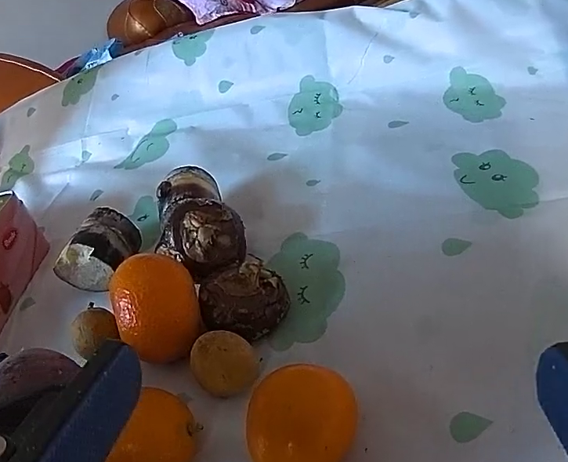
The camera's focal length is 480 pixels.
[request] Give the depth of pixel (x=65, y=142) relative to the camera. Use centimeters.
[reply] 43.6 cm
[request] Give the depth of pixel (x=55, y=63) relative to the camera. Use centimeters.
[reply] 237.7 cm
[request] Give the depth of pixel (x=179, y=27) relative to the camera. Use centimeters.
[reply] 228.7 cm
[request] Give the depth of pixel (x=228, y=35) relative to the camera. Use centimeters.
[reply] 40.9 cm
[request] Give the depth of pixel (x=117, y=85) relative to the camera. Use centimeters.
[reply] 43.9 cm
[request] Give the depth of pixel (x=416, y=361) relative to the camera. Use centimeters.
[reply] 17.1 cm
